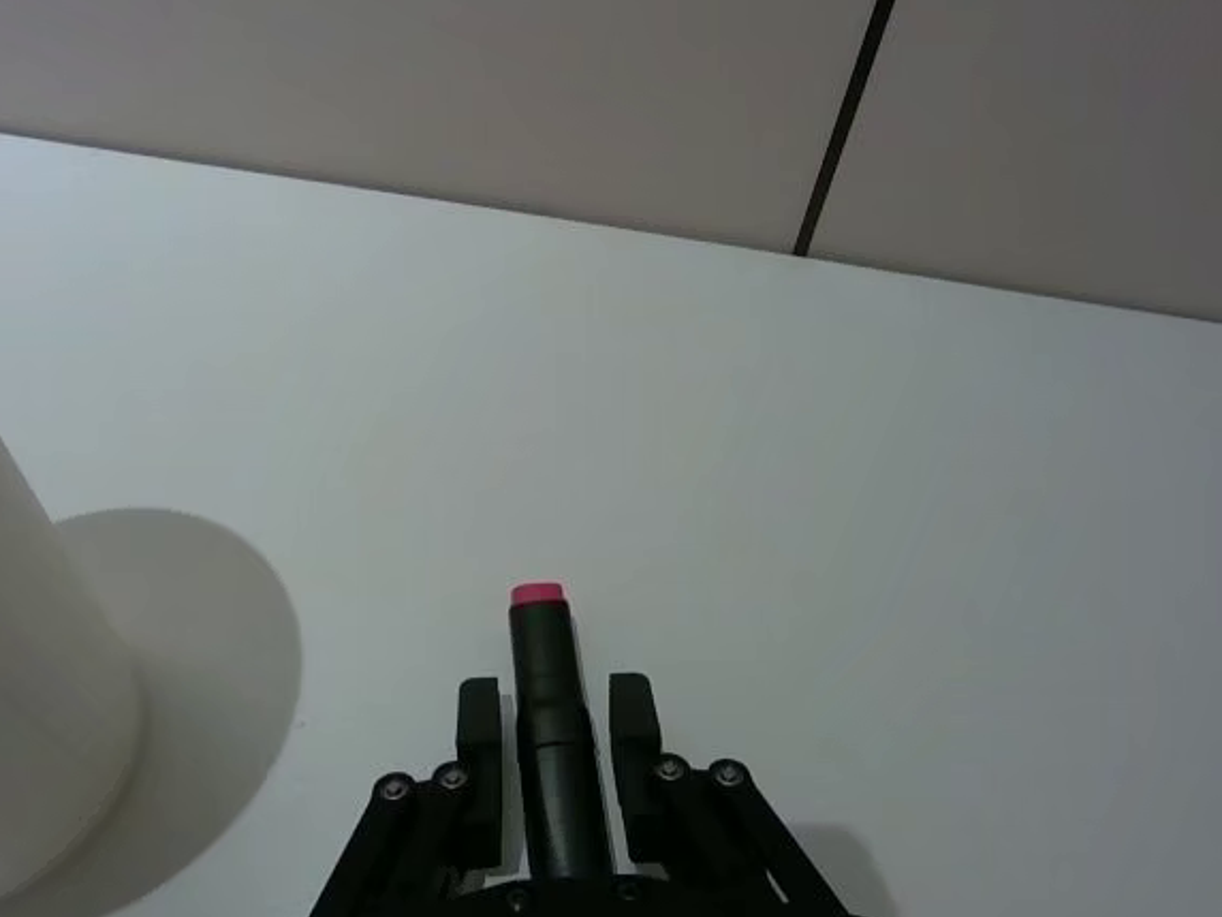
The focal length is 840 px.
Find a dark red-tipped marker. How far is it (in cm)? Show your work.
Location: (541, 627)
Edge pixels: (517, 737), (589, 726)
Size in the image = sqrt((589 - 517)^2 + (737 - 726)^2) = 73 px
True size ≈ 1.3 cm
Distance = focal length * true size / size in the image = 840 * 1.3 / 73 = 15.0 cm
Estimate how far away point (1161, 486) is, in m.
0.227
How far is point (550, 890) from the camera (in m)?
0.112
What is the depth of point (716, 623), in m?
0.200
